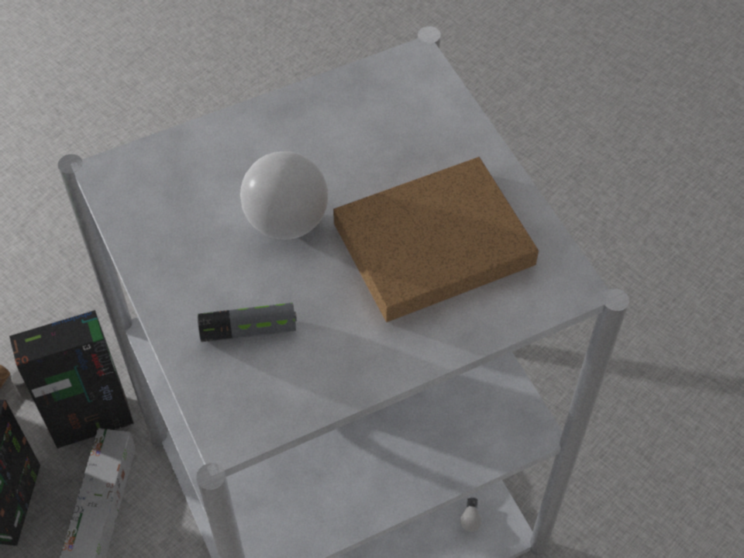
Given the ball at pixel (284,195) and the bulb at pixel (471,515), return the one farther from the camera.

bulb

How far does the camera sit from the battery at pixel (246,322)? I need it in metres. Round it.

0.9

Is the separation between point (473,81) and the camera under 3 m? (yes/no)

yes

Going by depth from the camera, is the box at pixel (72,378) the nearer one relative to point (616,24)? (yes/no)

yes

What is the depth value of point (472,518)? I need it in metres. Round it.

1.3

